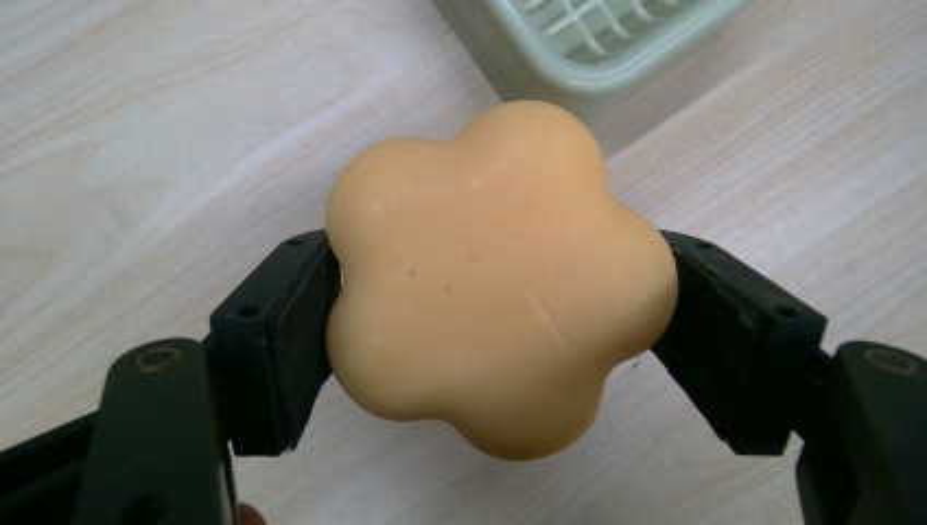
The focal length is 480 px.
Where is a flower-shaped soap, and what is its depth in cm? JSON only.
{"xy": [510, 289], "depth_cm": 7.8}
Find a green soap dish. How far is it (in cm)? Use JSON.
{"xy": [519, 42], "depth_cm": 12.3}
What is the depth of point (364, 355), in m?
0.078
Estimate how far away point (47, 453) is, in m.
0.061
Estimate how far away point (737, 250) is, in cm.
15.7
